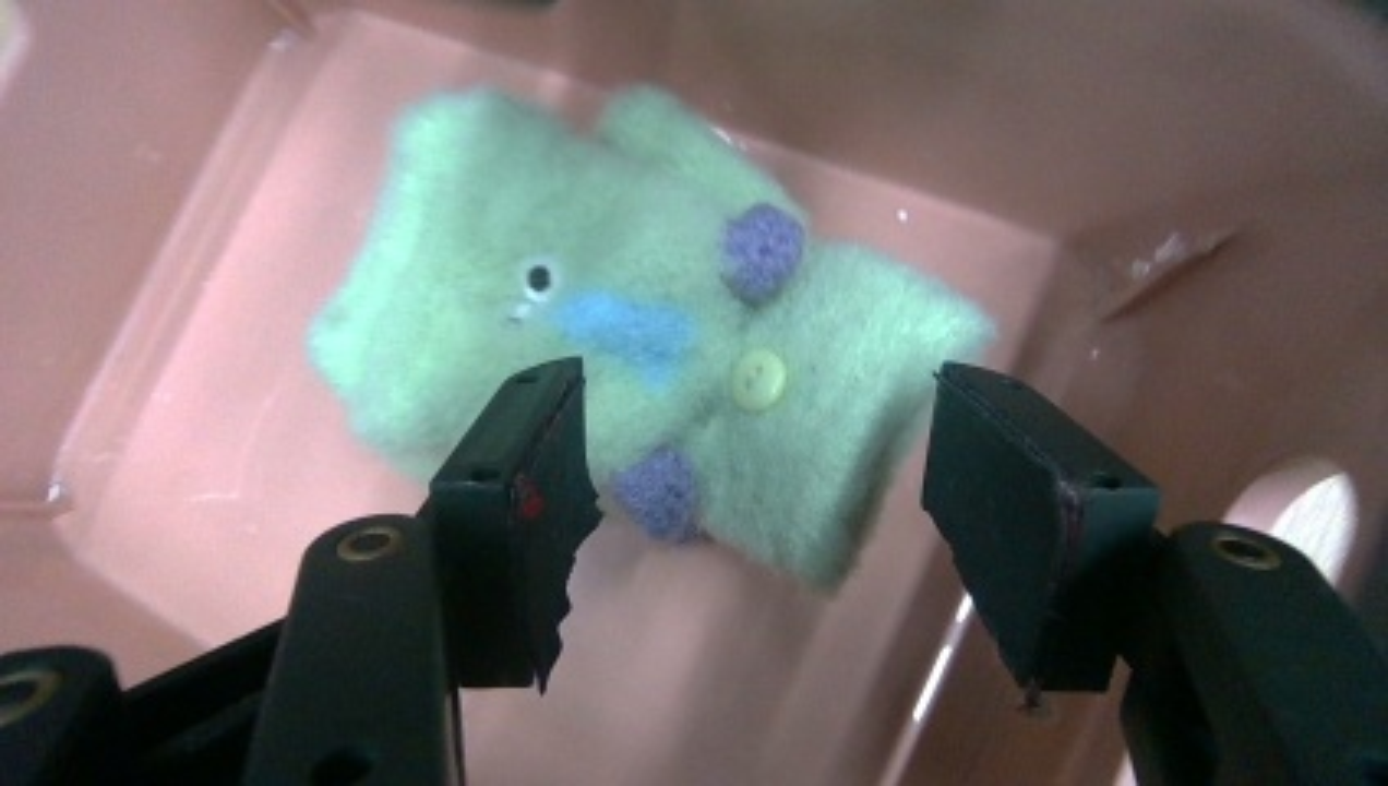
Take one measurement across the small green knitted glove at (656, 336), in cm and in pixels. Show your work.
Physical span ≈ 10.6 cm
Edge pixels: (377, 216), (909, 445)
Apparent span = sqrt((909 - 377)^2 + (445 - 216)^2) = 579 px
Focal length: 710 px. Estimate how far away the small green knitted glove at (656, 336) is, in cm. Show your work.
Depth = focal length * physical span / apparent span = 710 * 10.6 / 579 = 13.0 cm
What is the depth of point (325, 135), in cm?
20.1
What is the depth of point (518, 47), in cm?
18.3
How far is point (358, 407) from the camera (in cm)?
12.6
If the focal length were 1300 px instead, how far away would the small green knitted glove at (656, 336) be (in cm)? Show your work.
Depth = focal length * physical span / apparent span = 1300 * 10.6 / 579 = 23.8 cm
